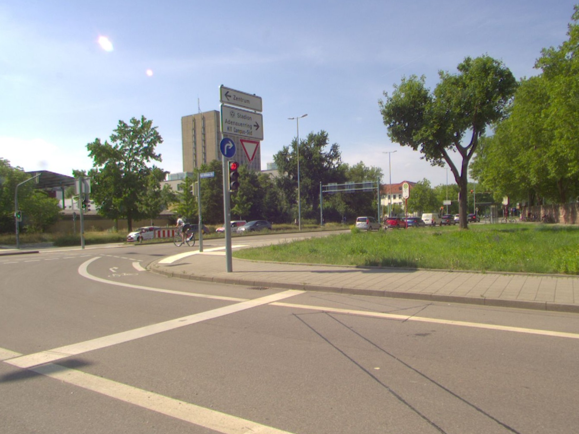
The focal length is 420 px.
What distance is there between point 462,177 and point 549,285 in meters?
19.0

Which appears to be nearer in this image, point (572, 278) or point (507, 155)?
point (572, 278)

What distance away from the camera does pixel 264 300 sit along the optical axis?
28.6 ft

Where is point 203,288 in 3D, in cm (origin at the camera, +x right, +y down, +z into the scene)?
(-211, 170, 1047)

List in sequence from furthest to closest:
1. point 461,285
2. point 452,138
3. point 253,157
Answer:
1. point 452,138
2. point 253,157
3. point 461,285

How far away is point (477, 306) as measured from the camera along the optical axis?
301 inches

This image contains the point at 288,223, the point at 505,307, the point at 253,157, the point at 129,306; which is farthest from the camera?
the point at 288,223

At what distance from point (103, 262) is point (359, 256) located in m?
10.0

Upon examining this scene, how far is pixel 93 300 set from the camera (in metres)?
9.06

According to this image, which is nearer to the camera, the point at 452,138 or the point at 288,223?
the point at 452,138

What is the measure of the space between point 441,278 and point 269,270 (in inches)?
197

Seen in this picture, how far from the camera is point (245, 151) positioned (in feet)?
42.3

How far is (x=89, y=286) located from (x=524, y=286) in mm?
10413

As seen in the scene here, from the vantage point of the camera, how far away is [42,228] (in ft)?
167

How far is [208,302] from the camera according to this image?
8595 millimetres

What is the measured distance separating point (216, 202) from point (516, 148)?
43.8 metres

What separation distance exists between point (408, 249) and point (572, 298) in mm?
7286

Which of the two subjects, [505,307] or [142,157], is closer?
[505,307]

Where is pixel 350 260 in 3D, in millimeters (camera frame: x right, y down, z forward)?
(1925, 1311, 13198)

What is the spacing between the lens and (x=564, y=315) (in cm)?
687

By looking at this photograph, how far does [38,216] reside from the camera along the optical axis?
45.1 metres

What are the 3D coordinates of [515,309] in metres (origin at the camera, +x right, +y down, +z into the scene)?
(3.99, 1.58, 7.33)

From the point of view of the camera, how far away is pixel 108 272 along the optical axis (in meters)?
14.1
